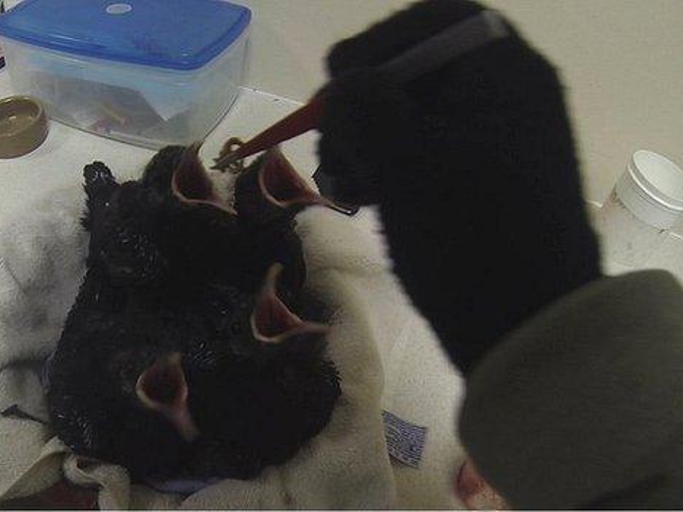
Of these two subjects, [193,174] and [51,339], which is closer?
[193,174]

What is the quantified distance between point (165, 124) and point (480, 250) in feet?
1.85

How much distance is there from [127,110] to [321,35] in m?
0.26

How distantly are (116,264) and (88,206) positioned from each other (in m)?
0.12

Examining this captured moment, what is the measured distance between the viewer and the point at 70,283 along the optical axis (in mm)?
640

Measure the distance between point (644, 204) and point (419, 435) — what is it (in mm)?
321

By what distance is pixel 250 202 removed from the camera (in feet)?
1.67

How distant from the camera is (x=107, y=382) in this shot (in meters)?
0.48

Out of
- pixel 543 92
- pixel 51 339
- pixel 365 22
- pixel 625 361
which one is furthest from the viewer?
pixel 365 22

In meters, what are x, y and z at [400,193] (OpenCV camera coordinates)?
(0.03, -0.04, 0.37)

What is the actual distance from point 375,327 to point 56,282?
1.05ft

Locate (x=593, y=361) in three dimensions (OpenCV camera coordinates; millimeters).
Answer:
(133, 56, 336)

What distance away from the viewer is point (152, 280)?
1.64ft

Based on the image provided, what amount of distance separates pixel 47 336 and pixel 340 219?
0.31 metres

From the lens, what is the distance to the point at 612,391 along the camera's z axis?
13.0 inches

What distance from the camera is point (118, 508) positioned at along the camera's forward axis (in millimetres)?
472

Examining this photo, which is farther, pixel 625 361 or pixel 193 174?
pixel 193 174

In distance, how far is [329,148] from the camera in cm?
42

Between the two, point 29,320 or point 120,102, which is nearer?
point 29,320

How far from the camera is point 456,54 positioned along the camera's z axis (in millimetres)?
376

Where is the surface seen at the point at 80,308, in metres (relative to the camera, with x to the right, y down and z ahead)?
(-0.21, 0.04, 0.53)

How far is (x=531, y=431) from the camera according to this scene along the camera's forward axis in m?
0.34

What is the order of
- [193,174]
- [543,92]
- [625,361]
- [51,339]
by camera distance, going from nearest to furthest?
1. [625,361]
2. [543,92]
3. [193,174]
4. [51,339]
